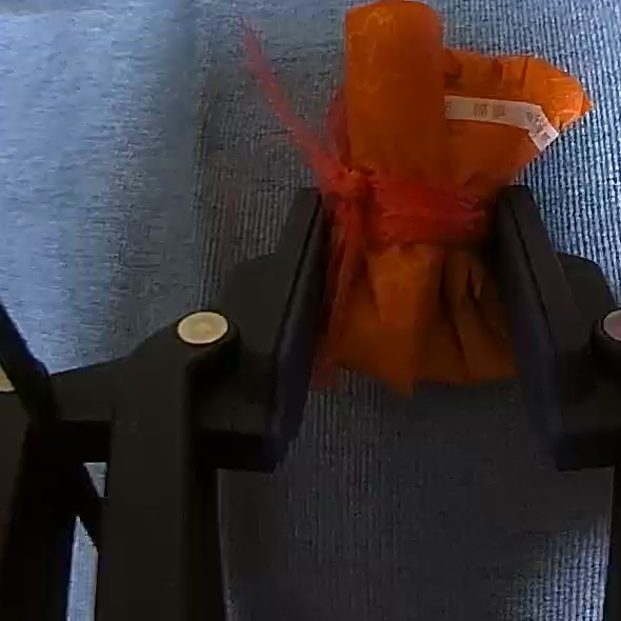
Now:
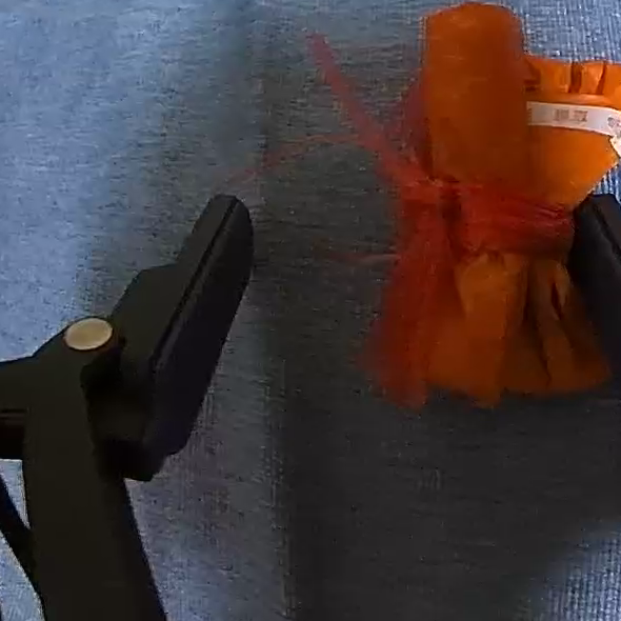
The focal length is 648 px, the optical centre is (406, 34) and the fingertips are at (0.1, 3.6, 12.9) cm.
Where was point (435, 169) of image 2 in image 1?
[353, 161]
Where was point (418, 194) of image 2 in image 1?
[336, 185]
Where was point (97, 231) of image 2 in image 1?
[50, 220]
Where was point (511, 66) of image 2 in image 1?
[429, 61]
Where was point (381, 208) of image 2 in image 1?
[309, 199]
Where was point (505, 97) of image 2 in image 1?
[422, 91]
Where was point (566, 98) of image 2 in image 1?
[486, 92]
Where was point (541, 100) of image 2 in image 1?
[461, 94]
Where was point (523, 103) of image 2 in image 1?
[441, 97]
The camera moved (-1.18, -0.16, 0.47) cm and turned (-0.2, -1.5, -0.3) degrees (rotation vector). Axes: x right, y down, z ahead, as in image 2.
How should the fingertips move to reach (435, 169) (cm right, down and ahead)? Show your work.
Same point in image 1: (353, 161)
Lens distortion: small
Without the rotation = (353, 161) rotated by (0.2, 1.5, 0.3) degrees = (369, 158)
Parallax in x = 369 - 435 = -66 px
Pixels from centre = 369 - 406 = -37 px
Depth = (focal length * move right - pixels from centre * move ahead) / parallax = (648 * (-1.18) - (-37) * 0.47) / (-66) = (-764.64 - (-17.39)) / (-66) = -747.25 / (-66) = 11.3 cm
Right of the camera = (x - centre x) * depth / focal length = (435 - 406) * 11.3 / 648 = 0.5 cm
Down from the camera = (y - centre y) * depth / focal length = (169 - 34) * 11.3 / 648 = 2.4 cm
Offset = (right, down, depth) - fingertips = (0.5, 2.4, 11.3) - (0.1, 3.6, 12.9) = (0.4, -1.2, -1.6) cm
Is that point where the fingertips would close? maybe
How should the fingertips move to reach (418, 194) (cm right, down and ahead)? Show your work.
Same point in image 1: (336, 185)
Lens distortion: small
Without the rotation = (336, 185) rotated by (0.2, 1.5, 0.3) degrees = (352, 182)
Parallax in x = 352 - 418 = -66 px
Pixels from centre = 352 - 406 = -54 px
Depth = (focal length * move right - pixels from centre * move ahead) / parallax = (648 * (-1.18) - (-54) * 0.47) / (-66) = (-764.64 - (-25.38)) / (-66) = -739.26 / (-66) = 11.2 cm
Right of the camera = (x - centre x) * depth / focal length = (418 - 406) * 11.2 / 648 = 0.2 cm
Down from the camera = (y - centre y) * depth / focal length = (194 - 34) * 11.2 / 648 = 2.8 cm
Offset = (right, down, depth) - fingertips = (0.2, 2.8, 11.2) - (0.1, 3.6, 12.9) = (0.1, -0.8, -1.7) cm
Is that point where the fingertips would close? maybe
